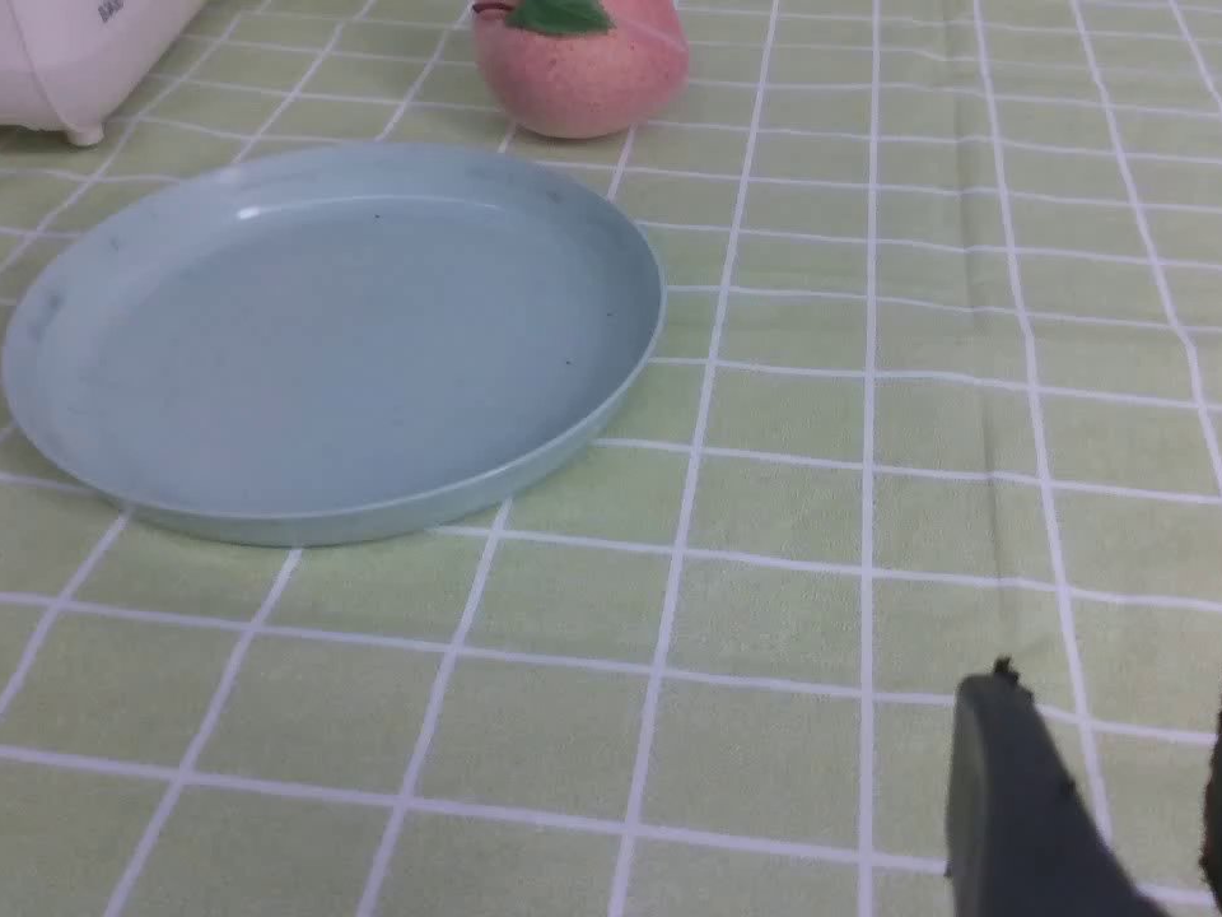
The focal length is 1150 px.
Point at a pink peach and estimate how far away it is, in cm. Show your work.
Location: (579, 64)
Opposite edges: (479, 70), (688, 70)
Size in the image = 688 − 479 = 209 px
Physical size ≈ 7.9 cm
Distance = focal length × physical size ÷ size in the image = 1150 × 7.9 ÷ 209 = 43.5 cm
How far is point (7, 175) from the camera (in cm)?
43.6
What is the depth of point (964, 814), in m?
0.093
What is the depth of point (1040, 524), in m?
0.302
